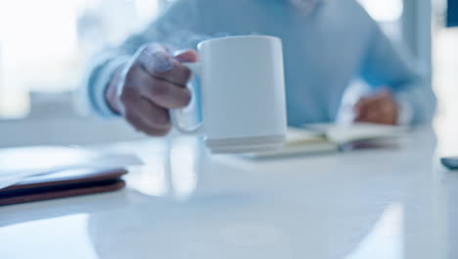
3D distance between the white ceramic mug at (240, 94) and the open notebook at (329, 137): 0.28 meters.
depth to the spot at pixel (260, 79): 0.50 meters.
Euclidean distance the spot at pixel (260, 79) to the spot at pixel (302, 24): 0.59 meters.
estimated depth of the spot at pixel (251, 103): 0.50 meters.
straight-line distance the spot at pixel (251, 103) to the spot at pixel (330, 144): 0.27 meters.
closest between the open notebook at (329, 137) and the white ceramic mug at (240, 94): The white ceramic mug.
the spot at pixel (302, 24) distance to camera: 1.06 meters.
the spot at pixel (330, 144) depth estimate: 0.74 meters.
